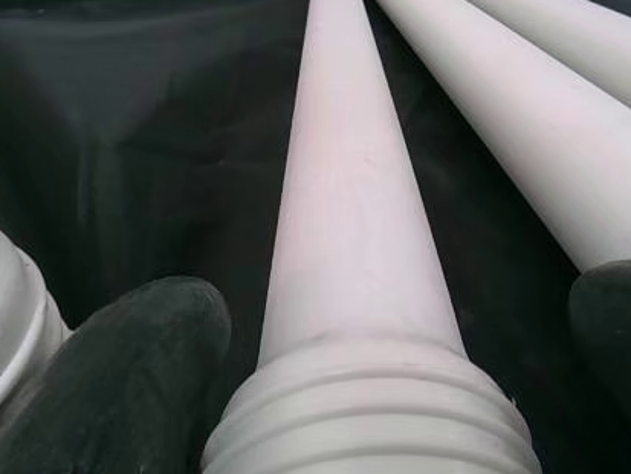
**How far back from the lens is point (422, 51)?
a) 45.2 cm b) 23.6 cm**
b

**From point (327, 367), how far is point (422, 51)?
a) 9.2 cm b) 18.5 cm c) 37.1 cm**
b

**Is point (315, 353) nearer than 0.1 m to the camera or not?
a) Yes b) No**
a

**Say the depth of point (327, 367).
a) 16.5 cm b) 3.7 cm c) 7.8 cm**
c

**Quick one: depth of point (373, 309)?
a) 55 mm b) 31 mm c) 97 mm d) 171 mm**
c

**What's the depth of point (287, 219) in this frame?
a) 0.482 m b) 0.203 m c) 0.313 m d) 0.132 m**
d

